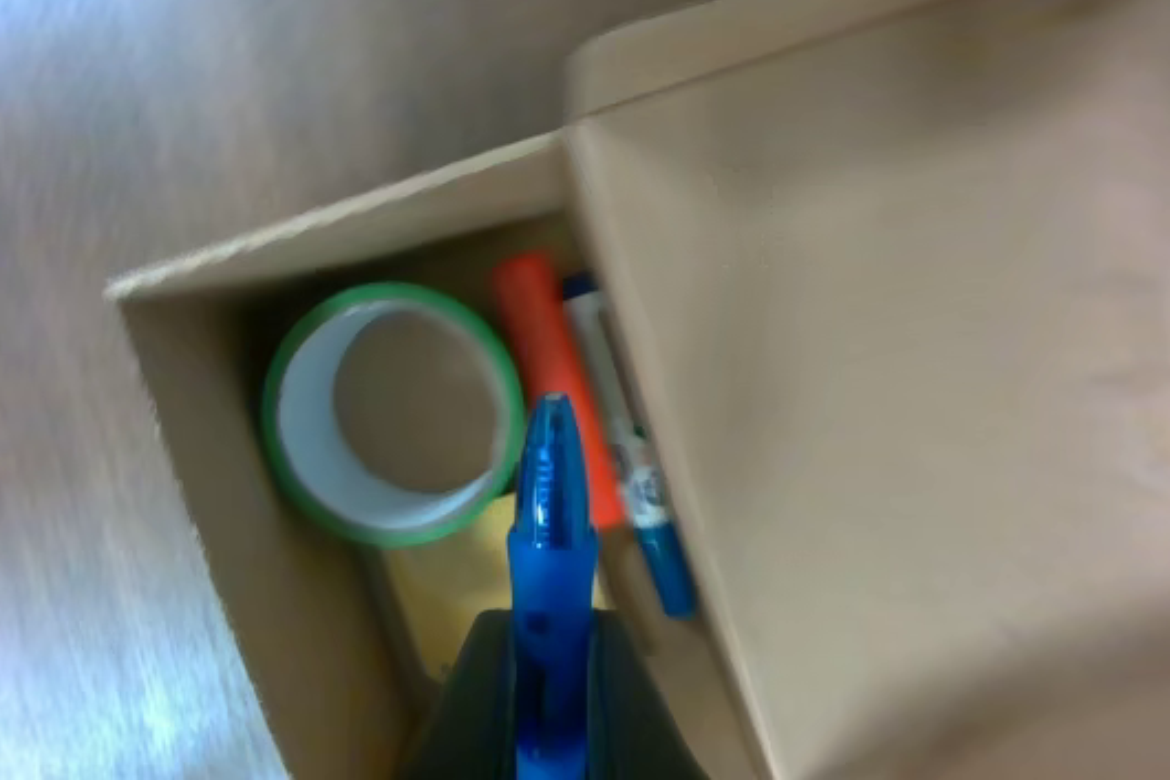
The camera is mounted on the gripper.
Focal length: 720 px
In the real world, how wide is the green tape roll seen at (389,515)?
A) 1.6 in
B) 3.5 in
B
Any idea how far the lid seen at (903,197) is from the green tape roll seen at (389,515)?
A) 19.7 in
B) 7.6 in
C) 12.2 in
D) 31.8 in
B
